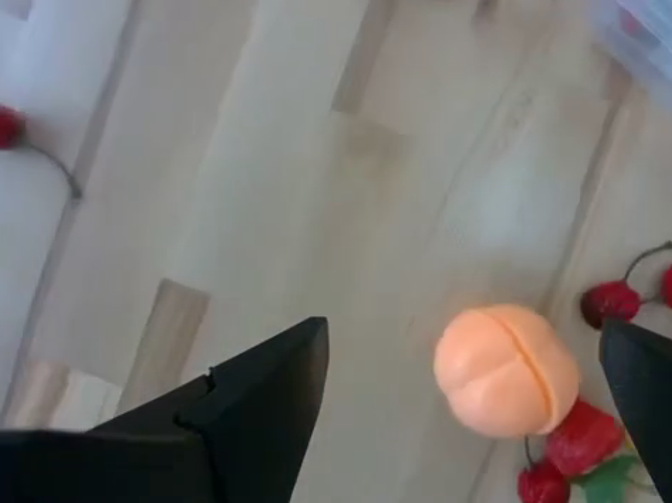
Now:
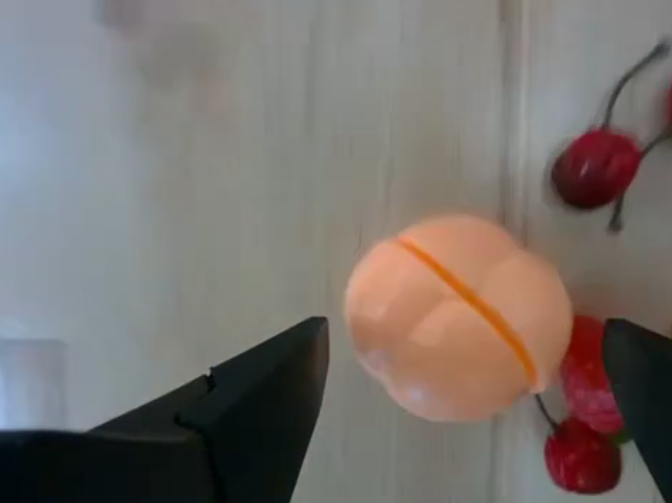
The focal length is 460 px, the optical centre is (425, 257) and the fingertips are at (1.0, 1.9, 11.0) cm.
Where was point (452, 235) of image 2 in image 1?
[523, 321]
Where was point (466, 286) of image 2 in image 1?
[527, 354]
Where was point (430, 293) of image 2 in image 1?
[504, 352]
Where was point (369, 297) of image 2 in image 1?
[459, 344]
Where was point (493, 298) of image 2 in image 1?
[541, 367]
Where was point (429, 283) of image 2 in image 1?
[504, 346]
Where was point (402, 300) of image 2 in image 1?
[482, 353]
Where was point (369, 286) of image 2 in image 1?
[460, 336]
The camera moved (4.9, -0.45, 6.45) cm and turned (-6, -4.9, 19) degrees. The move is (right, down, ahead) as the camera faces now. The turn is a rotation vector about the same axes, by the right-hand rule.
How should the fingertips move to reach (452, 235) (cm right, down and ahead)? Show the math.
In image 1: (523, 321)
Lens distortion: small
Corrected for the turn = (523, 321) rotated by (6, 4.9, -19) degrees = (572, 232)
Parallax in x = 572 − 452 = 120 px
Pixels from centre = 572 − 425 = 147 px
Depth = (focal length × move right − pixels from centre × move ahead) / parallax = (460 × 4.9 − 147 × 6.45) / 120 = (2254 − 948.15) / 120 = 1305.85 / 120 = 10.9 cm
Right of the camera = (x − centre x) × depth / focal length = (452 − 425) × 10.9 / 460 = 0.6 cm
Down from the camera = (y − centre y) × depth / focal length = (235 − 257) × 10.9 / 460 = -0.5 cm
Offset = (right, down, depth) − fingertips = (0.6, -0.5, 10.9) − (1.0, 1.9, 11.0) = (-0.4, -2.4, -0.1) cm
Between the fingers? no
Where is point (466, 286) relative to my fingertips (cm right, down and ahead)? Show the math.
In image 1: (527, 354)
Lens distortion: small
Corrected for the turn = (527, 354) rotated by (6, 4.9, -19) degrees = (586, 262)
Parallax in x = 586 − 466 = 120 px
Pixels from centre = 586 − 425 = 161 px
Depth = (focal length × move right − pixels from centre × move ahead) / parallax = (460 × 4.9 − 161 × 6.45) / 120 = (2254 − 1038.45) / 120 = 1215.55 / 120 = 10.1 cm
Right of the camera = (x − centre x) × depth / focal length = (466 − 425) × 10.1 / 460 = 0.9 cm
Down from the camera = (y − centre y) × depth / focal length = (286 − 257) × 10.1 / 460 = 0.6 cm
Offset = (right, down, depth) − fingertips = (0.9, 0.6, 10.1) − (1.0, 1.9, 11.0) = (-0.1, -1.3, -0.9) cm
Between the fingers? maybe
